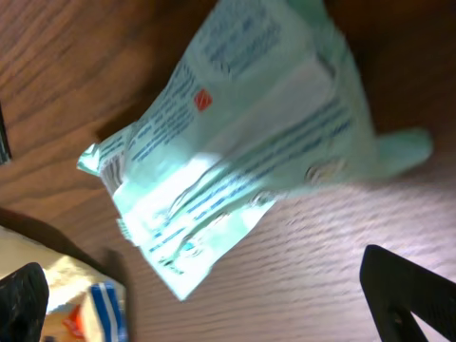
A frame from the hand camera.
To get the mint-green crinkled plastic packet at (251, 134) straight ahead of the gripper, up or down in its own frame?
up

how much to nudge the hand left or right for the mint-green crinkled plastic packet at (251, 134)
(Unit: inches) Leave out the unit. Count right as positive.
0.7

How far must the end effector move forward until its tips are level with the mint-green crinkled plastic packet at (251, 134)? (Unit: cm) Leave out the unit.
2.0

